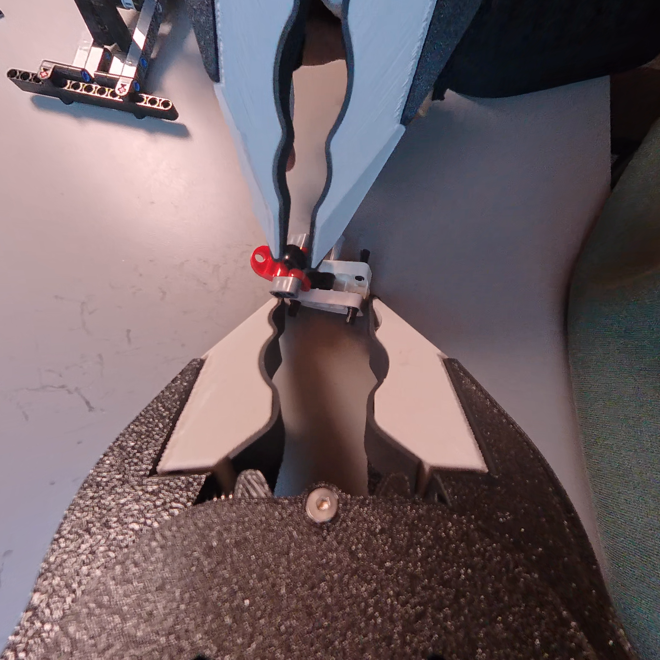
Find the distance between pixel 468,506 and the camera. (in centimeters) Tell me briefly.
The distance from the camera to pixel 468,506 is 5.6 cm.
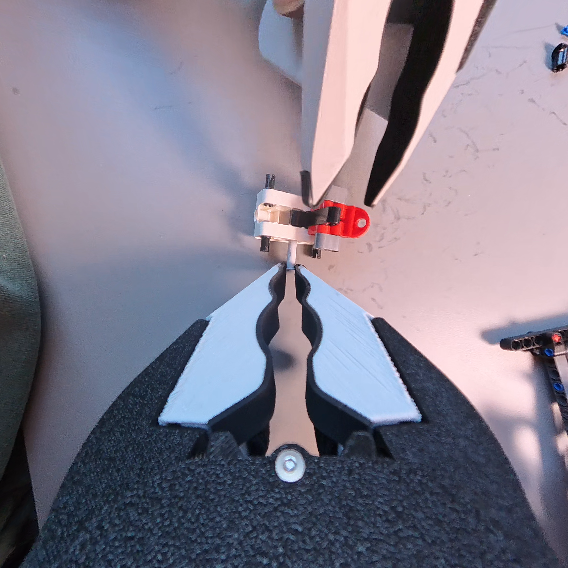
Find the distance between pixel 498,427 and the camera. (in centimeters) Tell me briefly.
The distance from the camera to pixel 498,427 is 16.3 cm.
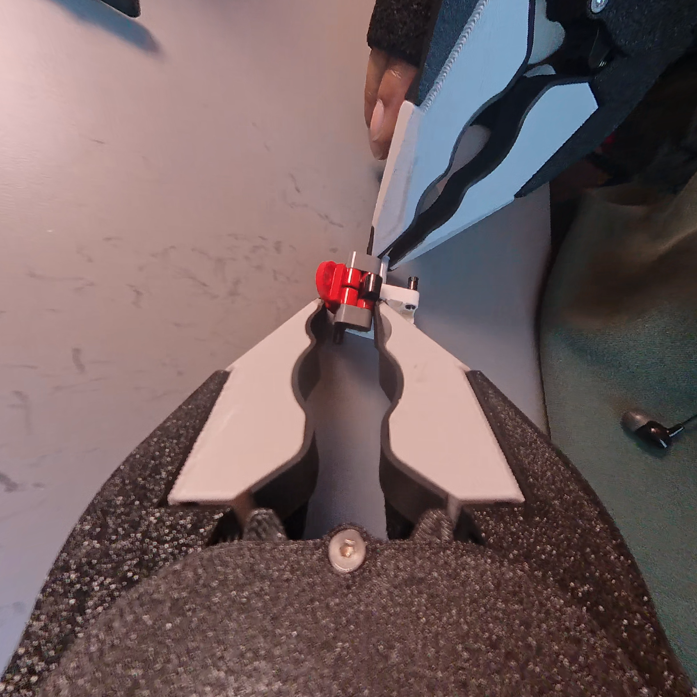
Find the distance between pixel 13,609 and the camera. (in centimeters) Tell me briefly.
The distance from the camera to pixel 13,609 is 9.7 cm.
